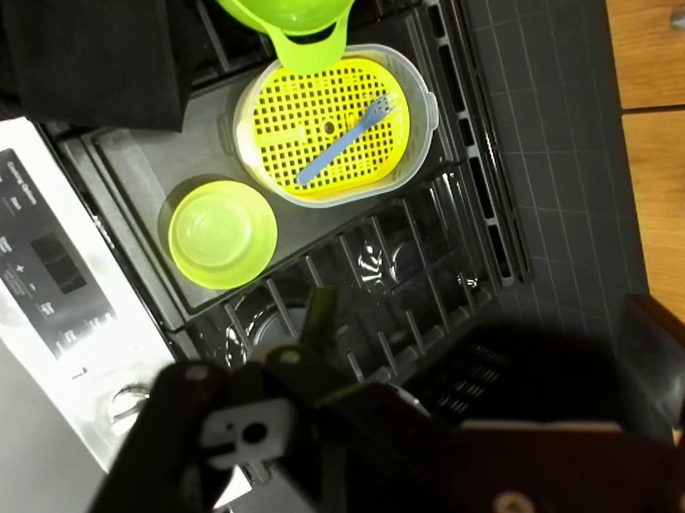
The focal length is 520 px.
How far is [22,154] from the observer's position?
536 mm

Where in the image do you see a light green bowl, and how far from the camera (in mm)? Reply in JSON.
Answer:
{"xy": [222, 234], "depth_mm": 622}

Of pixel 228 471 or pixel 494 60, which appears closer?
pixel 228 471

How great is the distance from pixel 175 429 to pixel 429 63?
0.733 m

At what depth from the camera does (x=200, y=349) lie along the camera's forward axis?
67.1 centimetres

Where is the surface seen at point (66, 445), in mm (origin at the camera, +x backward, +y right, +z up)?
(-1518, -758, -525)

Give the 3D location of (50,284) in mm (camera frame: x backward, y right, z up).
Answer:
(-580, -306, -30)

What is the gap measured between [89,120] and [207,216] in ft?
0.522

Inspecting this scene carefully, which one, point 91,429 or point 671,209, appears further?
point 91,429

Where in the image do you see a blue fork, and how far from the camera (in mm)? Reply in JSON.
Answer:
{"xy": [342, 146], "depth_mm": 659}

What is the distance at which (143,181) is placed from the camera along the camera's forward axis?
0.583 meters

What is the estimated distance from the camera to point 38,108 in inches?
18.25

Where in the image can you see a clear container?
(423, 136)

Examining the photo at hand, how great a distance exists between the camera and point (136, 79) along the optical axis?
49.1 cm

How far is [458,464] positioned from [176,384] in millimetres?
58

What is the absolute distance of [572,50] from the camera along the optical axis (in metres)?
0.648

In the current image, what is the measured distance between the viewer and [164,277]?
2.007 feet

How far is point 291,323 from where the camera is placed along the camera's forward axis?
726 millimetres

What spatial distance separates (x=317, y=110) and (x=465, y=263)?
37.6 centimetres

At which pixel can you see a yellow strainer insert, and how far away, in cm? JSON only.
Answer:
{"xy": [279, 152], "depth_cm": 62.0}

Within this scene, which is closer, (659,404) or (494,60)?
(659,404)
